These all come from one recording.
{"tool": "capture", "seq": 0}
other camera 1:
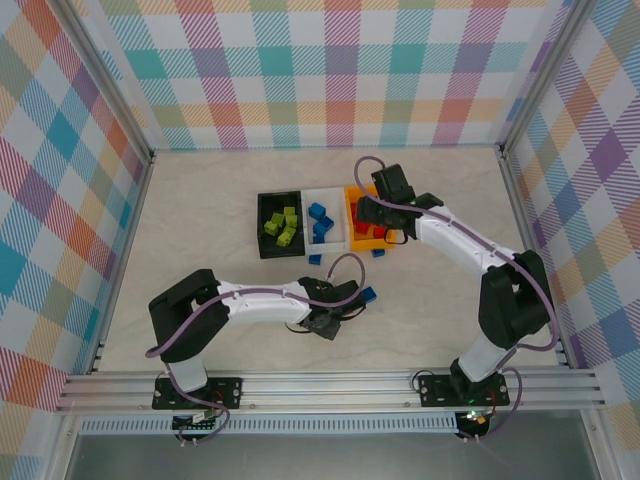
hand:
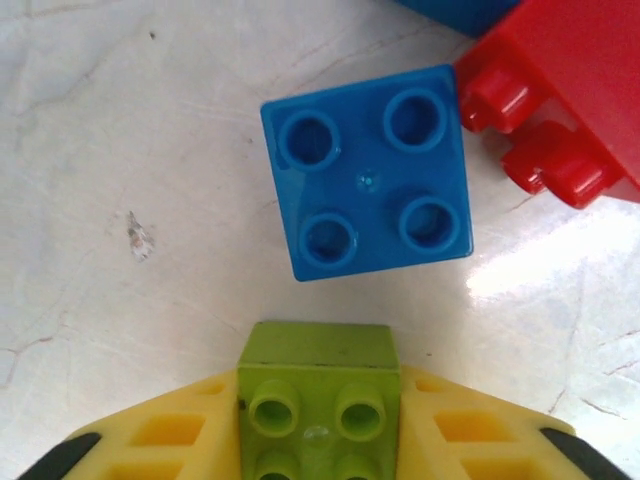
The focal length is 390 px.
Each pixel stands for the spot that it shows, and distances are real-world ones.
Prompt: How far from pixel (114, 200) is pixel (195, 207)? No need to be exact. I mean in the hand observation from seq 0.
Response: 19 mm

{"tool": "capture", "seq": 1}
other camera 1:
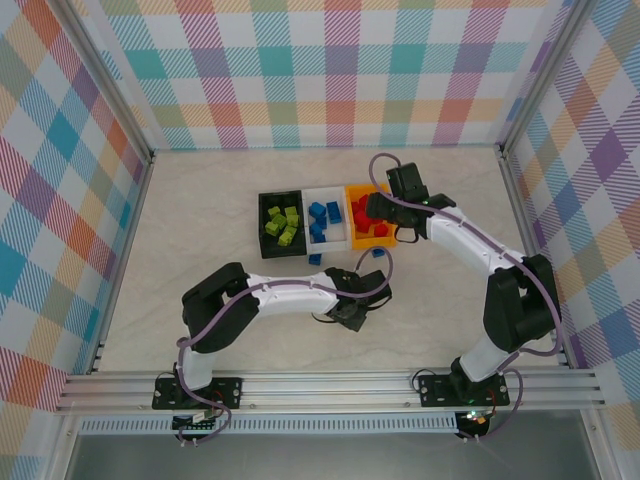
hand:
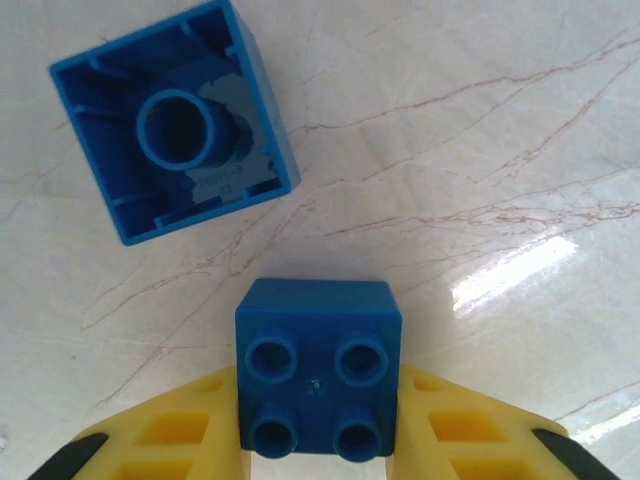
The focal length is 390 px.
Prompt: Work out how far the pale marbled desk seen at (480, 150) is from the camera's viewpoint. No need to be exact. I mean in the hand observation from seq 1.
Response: 84 mm

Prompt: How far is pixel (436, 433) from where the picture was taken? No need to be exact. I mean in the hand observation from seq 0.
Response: 62 mm

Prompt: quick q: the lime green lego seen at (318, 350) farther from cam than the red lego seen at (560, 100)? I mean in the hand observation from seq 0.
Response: yes

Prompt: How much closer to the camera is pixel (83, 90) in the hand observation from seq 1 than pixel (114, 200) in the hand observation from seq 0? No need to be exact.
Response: 22 mm

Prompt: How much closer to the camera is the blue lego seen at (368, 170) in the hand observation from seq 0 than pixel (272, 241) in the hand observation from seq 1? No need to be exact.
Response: 27 mm

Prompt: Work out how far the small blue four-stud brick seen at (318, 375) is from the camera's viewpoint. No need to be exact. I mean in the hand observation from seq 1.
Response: 74 mm

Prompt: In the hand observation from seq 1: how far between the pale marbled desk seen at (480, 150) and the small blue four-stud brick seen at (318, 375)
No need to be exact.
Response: 58 mm

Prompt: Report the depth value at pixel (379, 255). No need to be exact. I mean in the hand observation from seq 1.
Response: 90 mm

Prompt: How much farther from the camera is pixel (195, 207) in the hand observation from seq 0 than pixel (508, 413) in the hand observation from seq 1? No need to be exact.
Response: 22 mm

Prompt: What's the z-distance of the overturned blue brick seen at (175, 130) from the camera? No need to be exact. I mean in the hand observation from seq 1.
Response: 77 mm

